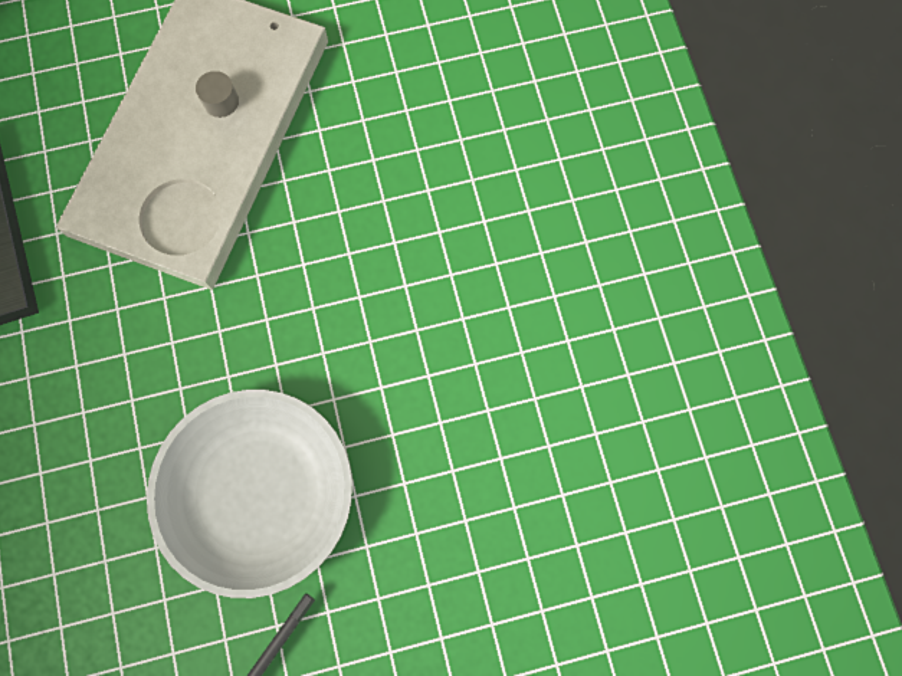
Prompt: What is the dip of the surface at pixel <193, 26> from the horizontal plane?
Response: roughly 0°

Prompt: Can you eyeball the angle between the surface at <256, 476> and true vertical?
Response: roughly 90°

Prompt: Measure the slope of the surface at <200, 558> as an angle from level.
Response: roughly 46°

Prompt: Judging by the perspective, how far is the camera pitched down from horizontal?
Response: roughly 77°

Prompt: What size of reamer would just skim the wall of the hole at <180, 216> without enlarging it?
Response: roughly 4 centimetres

